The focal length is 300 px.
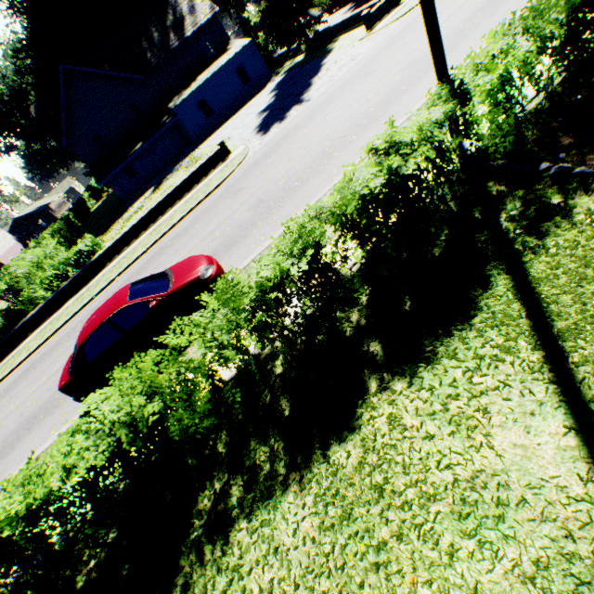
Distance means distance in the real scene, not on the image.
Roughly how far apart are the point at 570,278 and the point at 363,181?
2.86m

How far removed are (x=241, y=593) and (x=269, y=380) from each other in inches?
106

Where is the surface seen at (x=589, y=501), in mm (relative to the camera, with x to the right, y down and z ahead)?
(2471, 1727, 2506)

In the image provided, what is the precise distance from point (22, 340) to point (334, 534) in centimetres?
2192

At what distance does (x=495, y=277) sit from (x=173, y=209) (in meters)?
17.4

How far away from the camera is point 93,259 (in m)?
17.4

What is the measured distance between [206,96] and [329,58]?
46.3ft

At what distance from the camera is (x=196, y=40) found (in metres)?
30.5

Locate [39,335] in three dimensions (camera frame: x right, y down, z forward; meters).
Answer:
(-13.96, 2.09, 16.09)

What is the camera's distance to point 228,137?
2233 centimetres

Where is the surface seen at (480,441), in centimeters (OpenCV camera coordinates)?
(194, 153, 315)

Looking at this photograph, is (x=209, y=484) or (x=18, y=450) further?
(x=18, y=450)

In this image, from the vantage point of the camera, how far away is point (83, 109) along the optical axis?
2911cm

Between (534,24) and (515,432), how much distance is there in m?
5.60

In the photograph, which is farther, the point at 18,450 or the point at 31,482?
the point at 18,450

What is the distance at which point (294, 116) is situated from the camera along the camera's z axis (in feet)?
51.9

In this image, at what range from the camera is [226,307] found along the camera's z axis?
441 cm

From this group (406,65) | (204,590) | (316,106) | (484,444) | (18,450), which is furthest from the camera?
(316,106)

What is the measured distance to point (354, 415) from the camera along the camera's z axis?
4078 mm

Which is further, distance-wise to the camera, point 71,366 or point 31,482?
point 71,366

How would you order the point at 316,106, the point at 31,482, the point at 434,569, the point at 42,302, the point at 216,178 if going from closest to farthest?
the point at 434,569
the point at 31,482
the point at 316,106
the point at 216,178
the point at 42,302

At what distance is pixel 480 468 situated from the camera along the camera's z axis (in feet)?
9.95

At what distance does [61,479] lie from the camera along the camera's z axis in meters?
4.02
